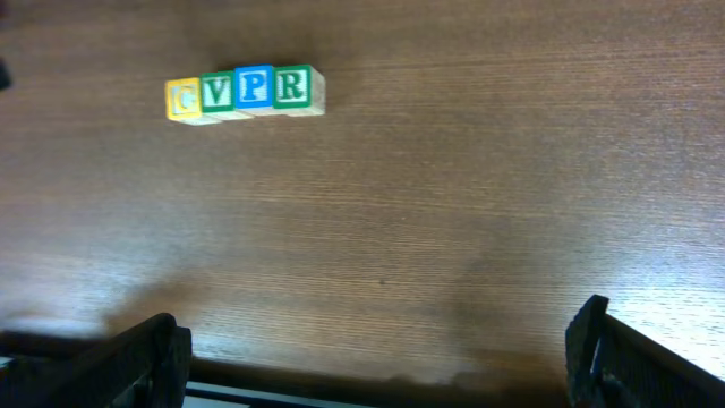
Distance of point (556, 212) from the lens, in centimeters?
25.8 centimeters.

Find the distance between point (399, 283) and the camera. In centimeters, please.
28.5 centimeters.

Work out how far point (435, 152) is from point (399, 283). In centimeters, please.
10.4 centimeters.

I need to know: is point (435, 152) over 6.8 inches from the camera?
Yes.

